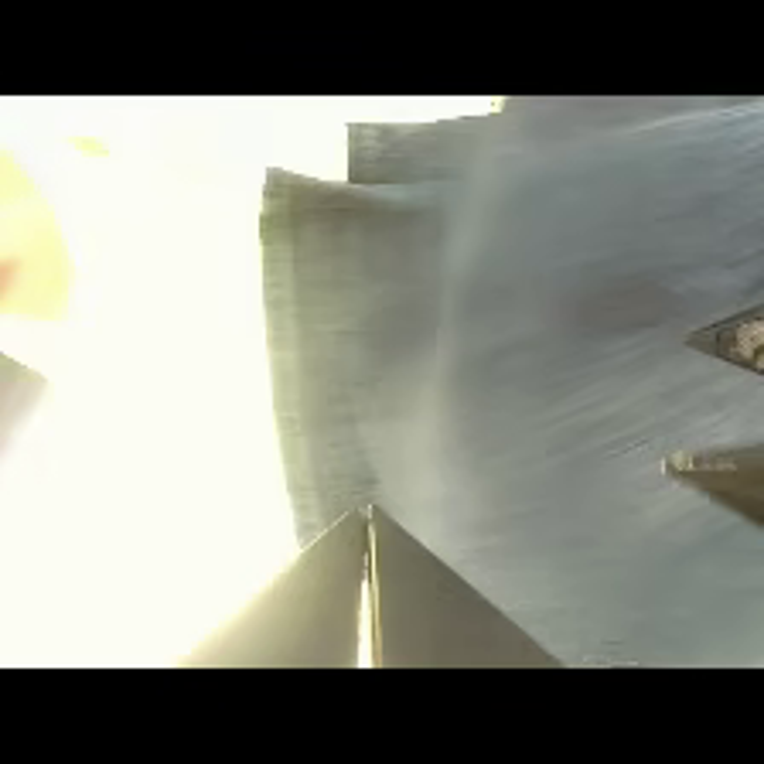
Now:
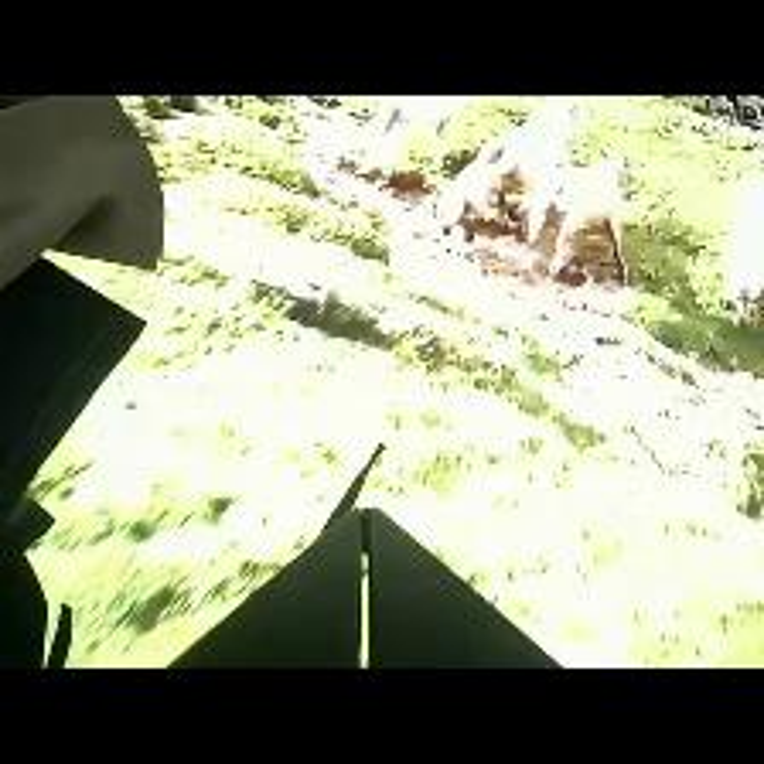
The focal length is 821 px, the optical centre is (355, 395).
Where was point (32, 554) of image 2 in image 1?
out of view
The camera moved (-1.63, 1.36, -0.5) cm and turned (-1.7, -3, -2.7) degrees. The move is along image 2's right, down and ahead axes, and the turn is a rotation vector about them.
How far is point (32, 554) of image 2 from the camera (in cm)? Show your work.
In image 1: out of view, so can't triangulate
Depth by eye ≈ 43.4 cm
